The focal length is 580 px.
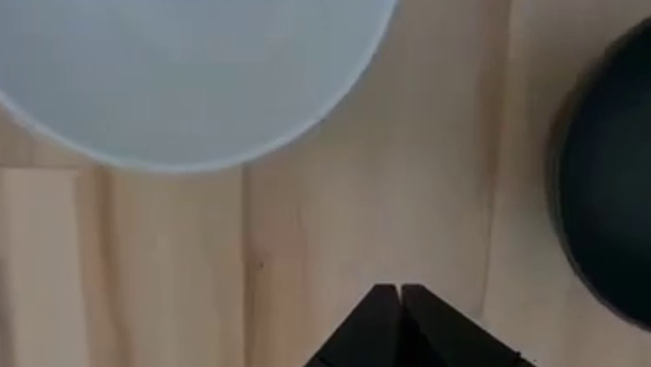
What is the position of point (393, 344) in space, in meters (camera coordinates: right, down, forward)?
(0.009, 0.022, 0.078)

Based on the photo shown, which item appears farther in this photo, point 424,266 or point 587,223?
point 424,266

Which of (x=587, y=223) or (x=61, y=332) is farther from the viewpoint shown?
(x=61, y=332)

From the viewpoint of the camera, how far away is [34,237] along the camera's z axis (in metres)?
0.33

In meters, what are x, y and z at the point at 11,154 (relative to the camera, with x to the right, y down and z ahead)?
(-0.171, -0.016, 0.321)

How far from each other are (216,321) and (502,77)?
21.1cm

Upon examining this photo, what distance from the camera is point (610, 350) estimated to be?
1.090 ft

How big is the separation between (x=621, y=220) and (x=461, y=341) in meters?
0.26

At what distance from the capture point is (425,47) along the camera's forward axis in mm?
307

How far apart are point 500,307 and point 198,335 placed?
0.583ft

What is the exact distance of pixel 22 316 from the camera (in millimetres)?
336

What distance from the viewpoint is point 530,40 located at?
305 millimetres

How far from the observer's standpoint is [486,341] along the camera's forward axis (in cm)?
7.8

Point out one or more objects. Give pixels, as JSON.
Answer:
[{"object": "white bowl", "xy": [155, 16]}]

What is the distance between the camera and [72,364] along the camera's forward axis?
1.117ft

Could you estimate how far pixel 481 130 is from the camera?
1.027 ft

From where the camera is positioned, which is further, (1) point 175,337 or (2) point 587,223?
(1) point 175,337

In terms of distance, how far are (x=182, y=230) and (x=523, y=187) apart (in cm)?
19.3
